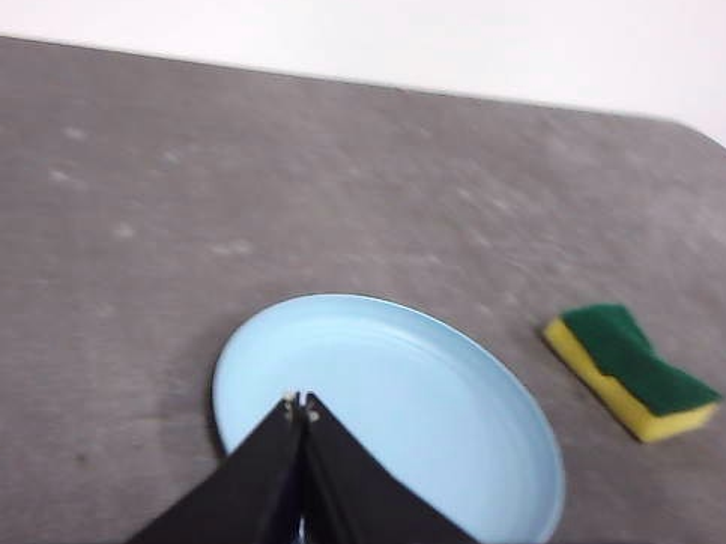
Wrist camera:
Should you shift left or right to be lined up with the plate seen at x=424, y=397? right
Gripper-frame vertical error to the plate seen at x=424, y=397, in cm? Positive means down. 15.2
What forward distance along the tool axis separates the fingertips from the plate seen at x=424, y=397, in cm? 26.8
